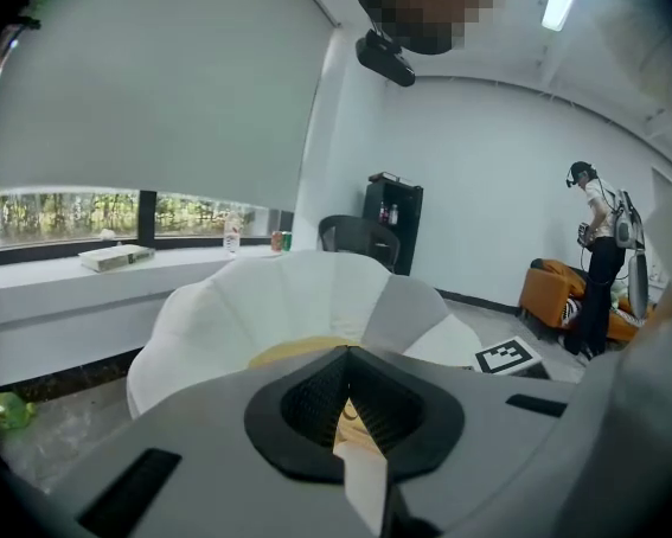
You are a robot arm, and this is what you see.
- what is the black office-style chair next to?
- it's next to a dark shelf unit against the wall.
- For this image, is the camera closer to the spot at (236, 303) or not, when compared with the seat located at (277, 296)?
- Yes.
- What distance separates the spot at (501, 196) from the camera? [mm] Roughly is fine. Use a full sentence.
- Along the camera's viewing axis, the spot at (501, 196) is 1358mm out.
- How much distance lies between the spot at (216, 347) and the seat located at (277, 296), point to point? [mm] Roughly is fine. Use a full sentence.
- The vector from the spot at (216, 347) to the seat located at (277, 296) has a length of 270mm.
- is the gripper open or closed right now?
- it looks closed or nearly closed, with the black jaws coming together at the tip.
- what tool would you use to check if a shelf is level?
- a spirit level
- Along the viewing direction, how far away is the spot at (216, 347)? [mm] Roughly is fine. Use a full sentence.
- The z-distance from the camera to the spot at (216, 347) is 398mm.
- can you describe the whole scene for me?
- it's a room with pale walls and a big window blind pulled most of the way down, seen from just behind a gripper. a white scalloped chair sits in front, with a window ledge holding a bottle and a few other items on the left. over on the right, someone in a cap and wearing a backpack-like device stands by an orange sofa.
